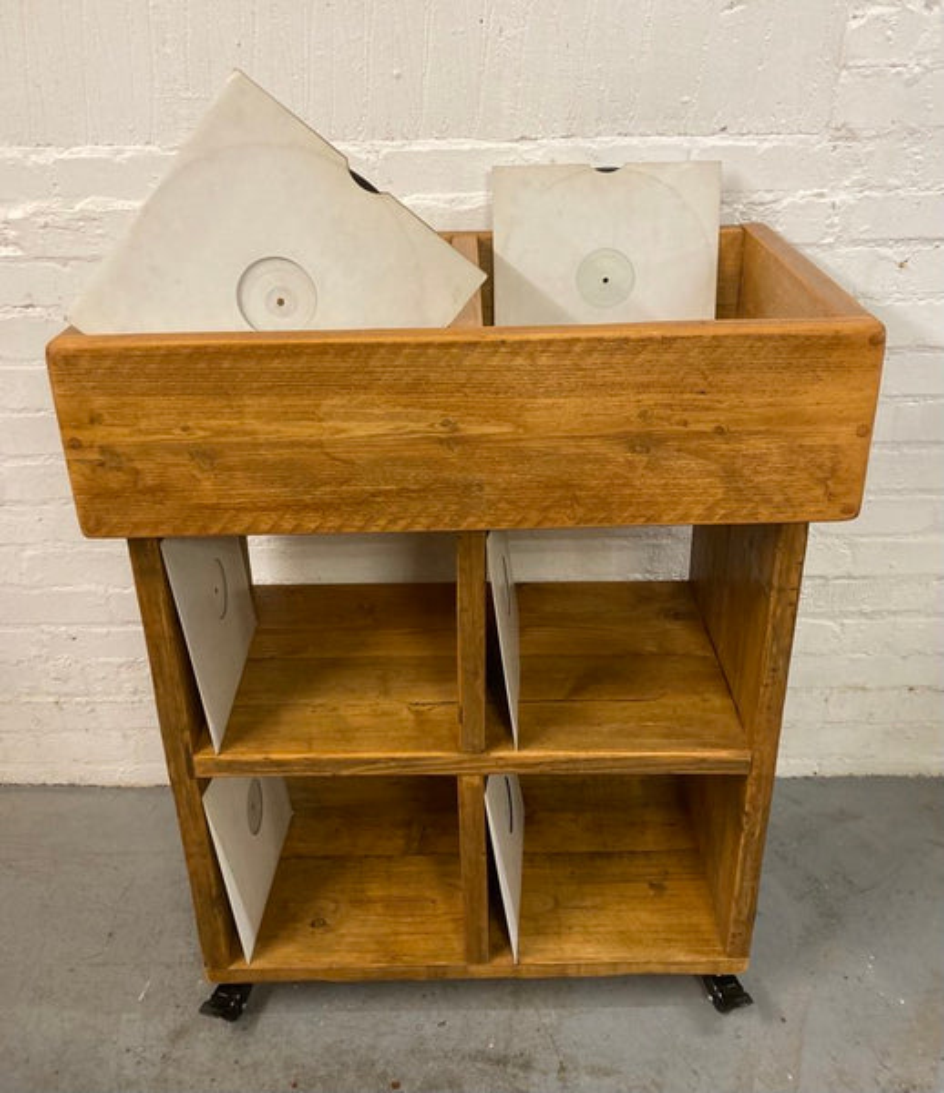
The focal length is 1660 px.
| estimated depth of the wooden shelf at (407, 685) | 184 cm |
| the spot at (51, 835) camera range | 221 cm |
| the vinyl record at (270, 241) depth value | 162 cm |
| distance the vinyl record at (270, 241) to the wooden top box at (485, 414) | 29 cm |
| farther of the wooden top box at (485, 414) and the spot at (2, 70) | The spot at (2, 70) |
| the spot at (210, 15) depth value | 182 cm |
| the spot at (385, 226) depth estimate | 162 cm |
